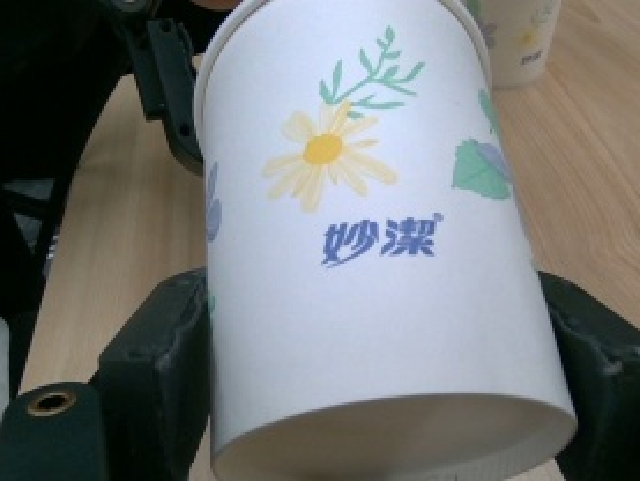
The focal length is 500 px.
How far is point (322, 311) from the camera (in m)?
0.07
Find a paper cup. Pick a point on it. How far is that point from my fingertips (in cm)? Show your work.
Where the fingertips would meet: at (359, 306), depth ≈ 11.2 cm
Paper cup: at (391, 396), depth ≈ 6.2 cm
Forward = object depth - fingertip depth = 6.2 - 11.2 = -5.0 cm
Right of the fingertips ≈ 0.0 cm
Down from the fingertips ≈ 0.8 cm
Total distance = sqrt(forward^2 + right^2 + down^2) = sqrt((-5.0)^2 + 0.0^2 + 0.8^2) = 5.1 cm
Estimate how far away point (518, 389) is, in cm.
6.6
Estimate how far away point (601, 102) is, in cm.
30.8
